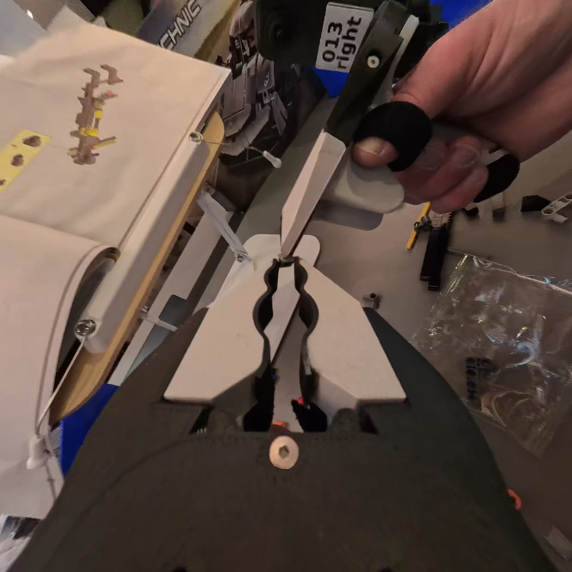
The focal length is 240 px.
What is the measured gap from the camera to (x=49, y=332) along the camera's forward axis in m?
0.150

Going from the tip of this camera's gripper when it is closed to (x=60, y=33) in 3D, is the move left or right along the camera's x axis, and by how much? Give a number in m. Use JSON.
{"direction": "left", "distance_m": 0.243}

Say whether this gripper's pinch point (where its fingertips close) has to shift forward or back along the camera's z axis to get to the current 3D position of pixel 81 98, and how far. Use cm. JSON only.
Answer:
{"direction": "forward", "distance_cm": 8.5}

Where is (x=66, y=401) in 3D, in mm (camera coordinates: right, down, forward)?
(-152, 80, 166)

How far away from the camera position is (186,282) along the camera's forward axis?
505mm

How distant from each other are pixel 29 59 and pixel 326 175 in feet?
1.142

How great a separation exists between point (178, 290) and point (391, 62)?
49.7 centimetres

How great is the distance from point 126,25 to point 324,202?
6527mm

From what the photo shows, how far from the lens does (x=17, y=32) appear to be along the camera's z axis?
2.737 m

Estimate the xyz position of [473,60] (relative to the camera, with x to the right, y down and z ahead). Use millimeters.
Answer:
(92, -111, 118)

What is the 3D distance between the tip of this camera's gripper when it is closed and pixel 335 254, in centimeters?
16.0

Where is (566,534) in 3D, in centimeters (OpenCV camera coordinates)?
(14.5, 12.8, 12.4)

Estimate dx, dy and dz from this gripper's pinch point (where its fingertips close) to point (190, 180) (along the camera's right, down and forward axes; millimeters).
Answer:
(-92, -86, 79)

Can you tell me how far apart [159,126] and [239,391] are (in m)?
0.277

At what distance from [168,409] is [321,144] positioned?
0.428 feet

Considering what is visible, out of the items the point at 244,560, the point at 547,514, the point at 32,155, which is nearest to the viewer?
the point at 244,560

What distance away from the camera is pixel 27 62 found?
0.241 metres

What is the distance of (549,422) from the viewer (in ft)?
0.468

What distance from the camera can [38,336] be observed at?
150 millimetres

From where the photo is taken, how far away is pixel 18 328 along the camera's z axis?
0.493 feet

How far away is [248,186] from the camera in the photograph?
475mm

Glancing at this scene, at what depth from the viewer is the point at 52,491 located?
0.179 metres

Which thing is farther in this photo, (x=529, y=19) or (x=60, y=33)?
(x=60, y=33)

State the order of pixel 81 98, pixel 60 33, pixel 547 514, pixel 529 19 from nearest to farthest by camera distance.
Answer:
pixel 529 19
pixel 547 514
pixel 81 98
pixel 60 33

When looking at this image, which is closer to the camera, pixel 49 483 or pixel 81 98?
pixel 49 483

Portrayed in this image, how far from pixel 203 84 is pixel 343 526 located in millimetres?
362

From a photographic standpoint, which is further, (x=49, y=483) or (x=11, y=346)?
(x=49, y=483)
